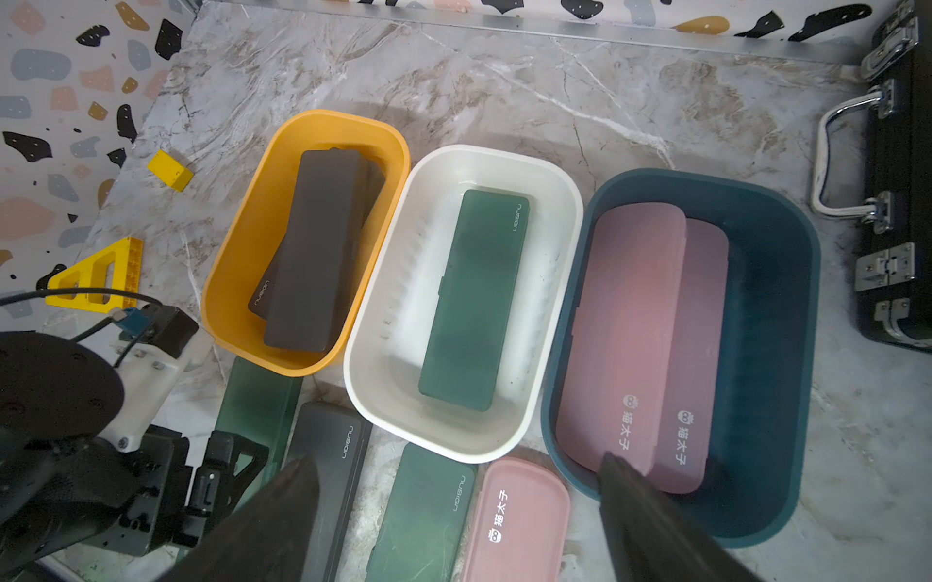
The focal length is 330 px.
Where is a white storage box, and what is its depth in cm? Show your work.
Location: (461, 433)
Endpoints: (421, 445), (505, 152)
Span in pixels = sqrt((505 - 421)^2 + (445 - 152)^2) = 305 px
True span: about 24.7 cm
Distance = focal length * true span / span in pixels = 330 * 24.7 / 305 = 26.7 cm
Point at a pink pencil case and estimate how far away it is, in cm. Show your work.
Location: (522, 508)
Endpoints: (474, 517), (565, 536)
Span in pixels = sqrt((565 - 474)^2 + (536 - 517)^2) = 93 px
True span: about 7.5 cm
Distance = focal length * true span / span in pixels = 330 * 7.5 / 93 = 26.6 cm
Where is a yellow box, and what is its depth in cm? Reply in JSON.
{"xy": [315, 130], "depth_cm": 36.5}
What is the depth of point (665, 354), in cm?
25.2
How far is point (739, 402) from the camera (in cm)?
26.6
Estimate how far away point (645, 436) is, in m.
0.243
